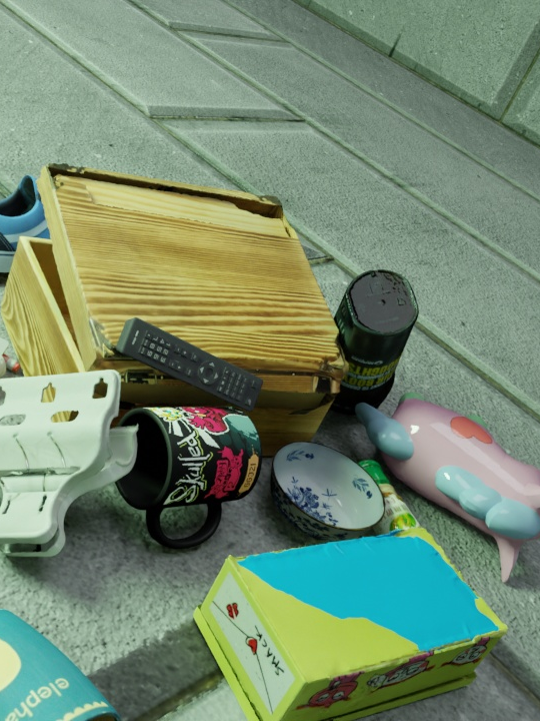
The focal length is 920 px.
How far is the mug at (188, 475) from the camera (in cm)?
76.8
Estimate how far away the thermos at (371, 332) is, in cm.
96.3
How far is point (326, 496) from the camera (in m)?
0.831
